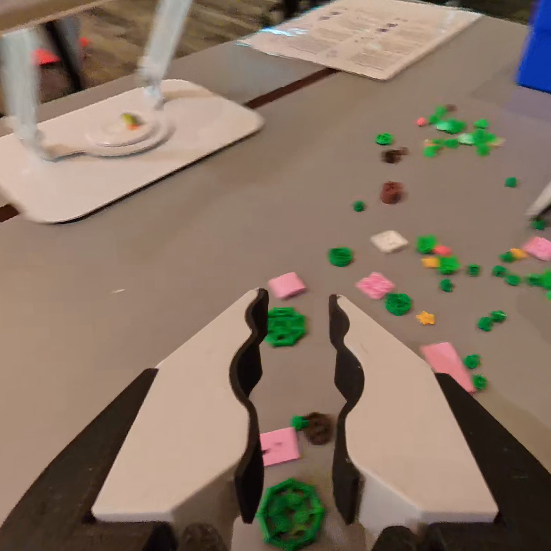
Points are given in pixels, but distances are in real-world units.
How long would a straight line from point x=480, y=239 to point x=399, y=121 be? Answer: about 18.0 centimeters
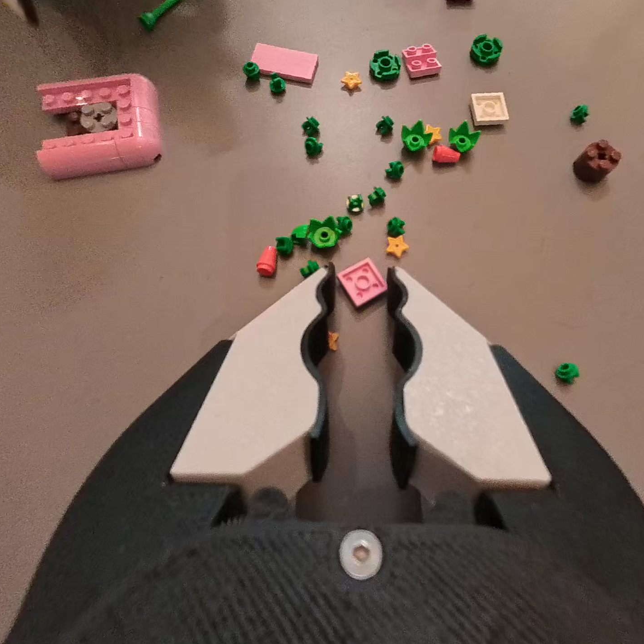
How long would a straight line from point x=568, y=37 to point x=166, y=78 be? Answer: about 21.2 centimeters
